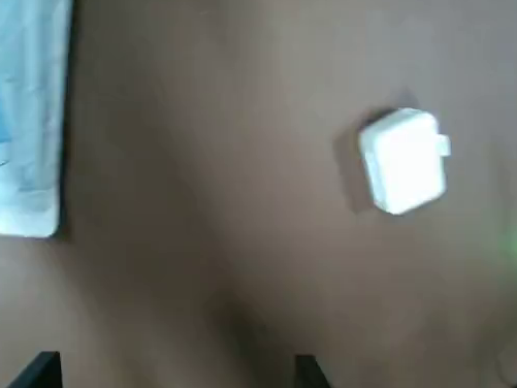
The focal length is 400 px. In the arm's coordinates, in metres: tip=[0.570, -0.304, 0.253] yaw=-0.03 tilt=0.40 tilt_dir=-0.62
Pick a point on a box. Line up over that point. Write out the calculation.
Box: at (404, 162)
Spot straight below the gripper: (109, 199)
Gap right in the image ≈ 0.317 m
Gap up in the image ≈ 0.021 m
Image right, in the arm's axes = (cos(yaw), sin(yaw)) = (cos(-0.03), sin(-0.03)) = (1.000, -0.030)
Image up, in the arm's axes = (-sin(yaw), cos(yaw)) = (0.030, 1.000)
Move = gap right × image right + gap up × image up = 0.317 × (1.000, -0.030) + 0.021 × (0.030, 1.000) = (0.318, 0.011) m
New position = tip + move = (0.570, -0.304) + (0.318, 0.011) = (0.888, -0.293) m
Distance to move = √(0.318² + 0.011²) = 0.318 m
Lined up before moving (within 0.02 m)? 0.318 ≥ 0.02, so no
